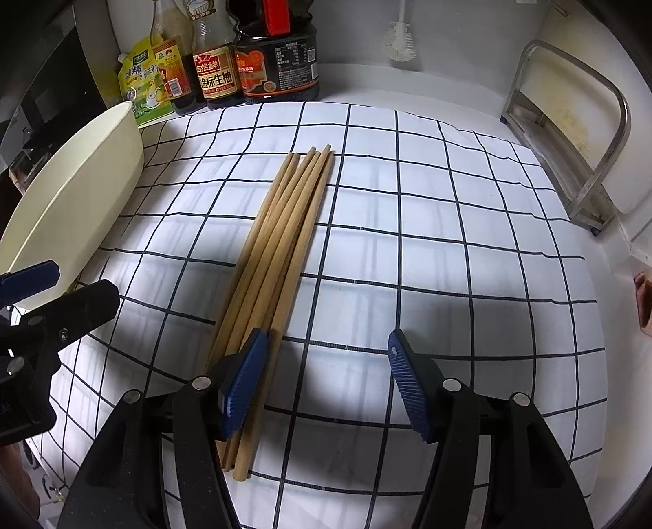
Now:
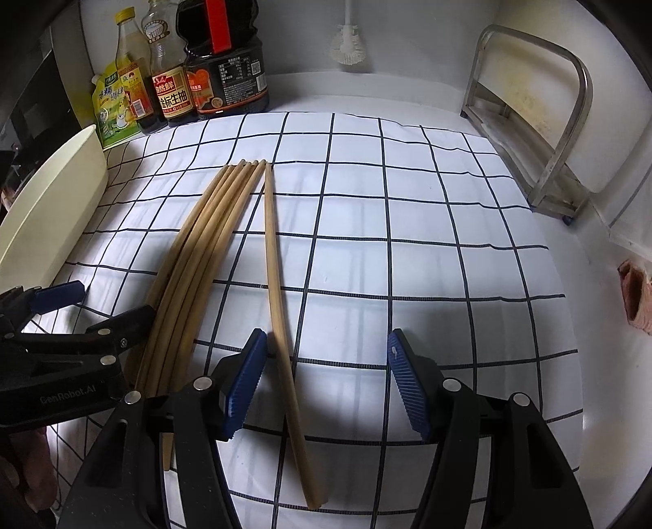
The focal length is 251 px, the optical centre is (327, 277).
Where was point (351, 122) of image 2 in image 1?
[412, 121]
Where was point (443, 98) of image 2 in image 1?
[485, 103]
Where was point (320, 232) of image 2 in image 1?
[404, 231]
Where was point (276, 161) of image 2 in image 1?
[345, 153]
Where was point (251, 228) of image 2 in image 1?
[334, 221]
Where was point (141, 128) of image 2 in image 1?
[175, 108]
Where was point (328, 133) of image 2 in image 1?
[393, 130]
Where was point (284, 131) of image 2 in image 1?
[350, 123]
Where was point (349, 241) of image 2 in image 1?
[431, 241]
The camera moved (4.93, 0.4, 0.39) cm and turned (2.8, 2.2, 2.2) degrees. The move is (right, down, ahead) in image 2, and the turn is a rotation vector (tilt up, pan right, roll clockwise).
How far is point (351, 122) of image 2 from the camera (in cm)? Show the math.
Match in image 1: (412, 121)
Lens distortion: too large to triangulate
Estimated depth ≈ 21.1 cm
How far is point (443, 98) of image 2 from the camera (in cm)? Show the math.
Match in image 1: (485, 103)
Lens distortion: too large to triangulate
Estimated depth ≈ 27.4 cm
